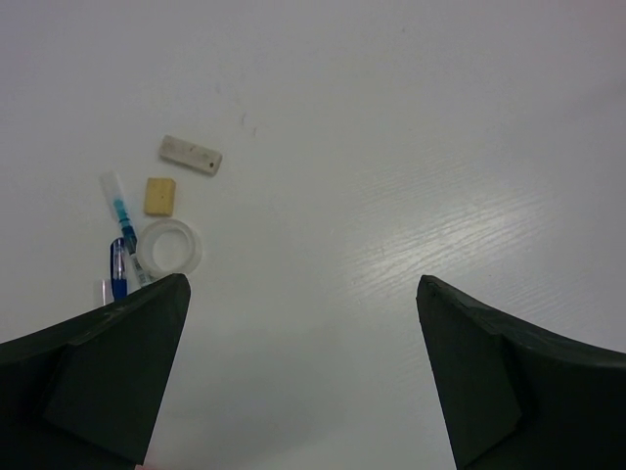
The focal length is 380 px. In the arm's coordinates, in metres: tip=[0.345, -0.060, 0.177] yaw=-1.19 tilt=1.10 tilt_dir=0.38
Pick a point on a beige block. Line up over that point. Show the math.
Beige block: at (159, 188)
Spot straight below the gripper: (312, 305)
Error right in the image: about -0.133 m
Error up in the image: about 0.101 m
Image right, in the arm's axes = (cos(yaw), sin(yaw)) = (cos(-1.19), sin(-1.19)) = (0.372, -0.928)
Image up, in the arm's axes = (-sin(yaw), cos(yaw)) = (0.928, 0.372)
Move = error right * image right + error up * image up = -0.133 * (0.372, -0.928) + 0.101 * (0.928, 0.372) = (0.044, 0.161) m
Target = tip + move = (0.345, -0.060) + (0.044, 0.161) = (0.389, 0.101) m
Distance to move = sqrt(0.044^2 + 0.161^2) = 0.167 m
Lined up already (within 0.02 m)? 0.167 >= 0.02, so no
